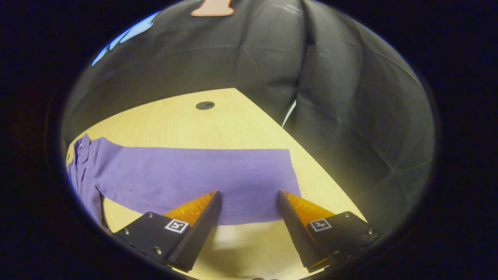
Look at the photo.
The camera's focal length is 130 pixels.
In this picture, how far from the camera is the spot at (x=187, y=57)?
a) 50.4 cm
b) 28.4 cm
b
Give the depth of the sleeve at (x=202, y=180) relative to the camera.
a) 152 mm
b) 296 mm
a
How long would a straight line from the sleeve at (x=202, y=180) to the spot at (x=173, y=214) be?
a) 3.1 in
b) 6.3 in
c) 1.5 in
a
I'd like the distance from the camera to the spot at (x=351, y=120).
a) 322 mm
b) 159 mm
a
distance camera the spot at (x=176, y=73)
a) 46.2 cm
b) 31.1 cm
b
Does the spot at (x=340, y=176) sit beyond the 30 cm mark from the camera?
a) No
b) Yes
b
